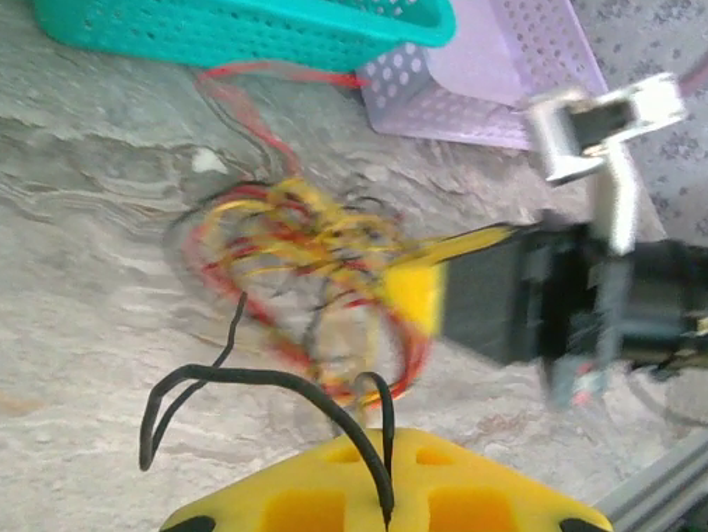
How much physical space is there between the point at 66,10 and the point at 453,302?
24.1 cm

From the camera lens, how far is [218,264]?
31.9 cm

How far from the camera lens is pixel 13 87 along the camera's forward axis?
0.955 feet

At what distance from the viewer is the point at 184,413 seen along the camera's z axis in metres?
0.282

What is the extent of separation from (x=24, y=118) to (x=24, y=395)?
0.142m

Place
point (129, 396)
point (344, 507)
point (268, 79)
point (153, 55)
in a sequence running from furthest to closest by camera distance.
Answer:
point (268, 79)
point (153, 55)
point (129, 396)
point (344, 507)

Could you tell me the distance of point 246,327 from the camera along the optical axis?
31.6 cm

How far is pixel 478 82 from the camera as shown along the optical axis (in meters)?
0.544

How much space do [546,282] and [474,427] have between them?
18.1cm

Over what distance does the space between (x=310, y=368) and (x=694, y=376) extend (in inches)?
18.89

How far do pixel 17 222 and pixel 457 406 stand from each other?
0.286 metres

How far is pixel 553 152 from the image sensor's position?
0.735 feet

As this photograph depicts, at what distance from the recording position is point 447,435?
14.53 inches

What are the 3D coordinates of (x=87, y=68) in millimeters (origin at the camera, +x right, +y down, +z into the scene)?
(-153, -114, 318)

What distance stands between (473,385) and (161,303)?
0.734 ft

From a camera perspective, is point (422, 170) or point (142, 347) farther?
point (422, 170)

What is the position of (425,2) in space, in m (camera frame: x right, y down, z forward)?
(0.048, -0.177, 0.362)

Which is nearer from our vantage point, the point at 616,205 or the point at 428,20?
the point at 616,205

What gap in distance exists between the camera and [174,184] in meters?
0.323

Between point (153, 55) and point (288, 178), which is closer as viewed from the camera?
point (153, 55)

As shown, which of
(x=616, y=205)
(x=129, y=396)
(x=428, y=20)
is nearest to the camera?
(x=616, y=205)

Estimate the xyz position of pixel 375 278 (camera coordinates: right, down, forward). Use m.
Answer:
(0.015, 0.008, 0.378)

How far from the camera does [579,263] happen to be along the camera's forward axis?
0.231 metres
